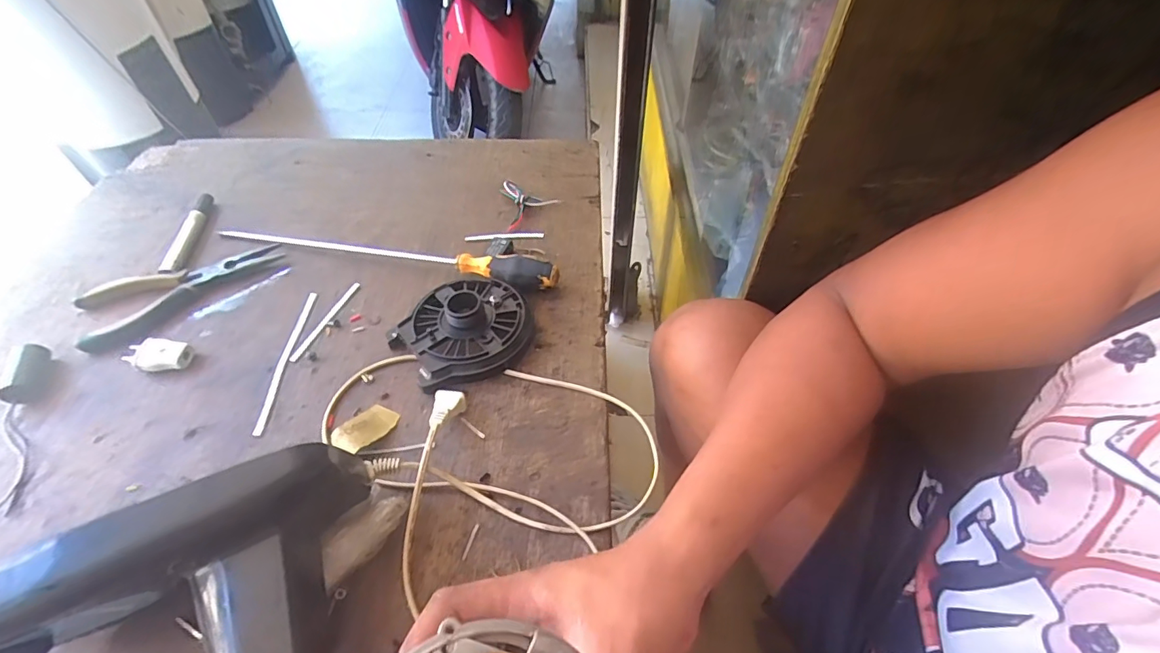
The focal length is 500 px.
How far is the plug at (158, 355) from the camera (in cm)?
45.4
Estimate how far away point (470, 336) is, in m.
0.443
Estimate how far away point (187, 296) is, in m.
0.498
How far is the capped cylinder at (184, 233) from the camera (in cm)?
57.0
